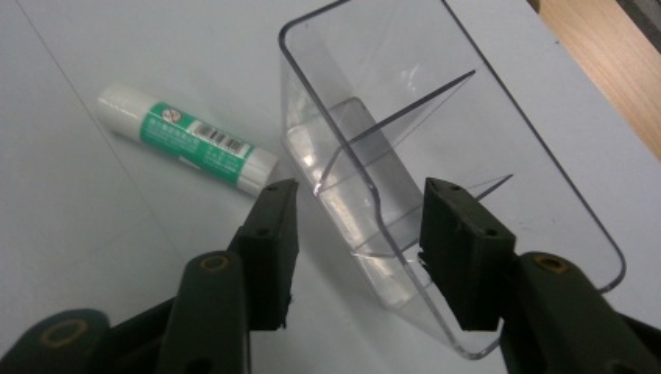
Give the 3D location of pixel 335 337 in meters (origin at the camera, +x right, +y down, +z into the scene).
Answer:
(0.003, 0.086, 0.192)

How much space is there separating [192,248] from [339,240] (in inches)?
3.29

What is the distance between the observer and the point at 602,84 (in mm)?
271

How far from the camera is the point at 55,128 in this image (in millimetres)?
191

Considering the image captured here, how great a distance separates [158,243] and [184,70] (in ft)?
0.345

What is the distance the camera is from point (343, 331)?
193 millimetres

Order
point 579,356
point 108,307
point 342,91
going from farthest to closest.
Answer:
point 342,91
point 108,307
point 579,356

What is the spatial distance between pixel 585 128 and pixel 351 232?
0.612ft

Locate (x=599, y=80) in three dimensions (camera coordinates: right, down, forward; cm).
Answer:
(21.8, -8.6, 27.2)

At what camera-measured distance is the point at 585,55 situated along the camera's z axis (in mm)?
274

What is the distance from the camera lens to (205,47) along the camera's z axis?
0.695 ft

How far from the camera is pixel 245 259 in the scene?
73mm

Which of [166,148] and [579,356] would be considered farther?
[166,148]

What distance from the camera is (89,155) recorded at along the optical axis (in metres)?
0.191

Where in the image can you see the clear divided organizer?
[396, 116]

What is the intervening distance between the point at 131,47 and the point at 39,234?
119 millimetres

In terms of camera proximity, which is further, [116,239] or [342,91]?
[342,91]

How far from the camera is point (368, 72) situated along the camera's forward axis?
0.224m
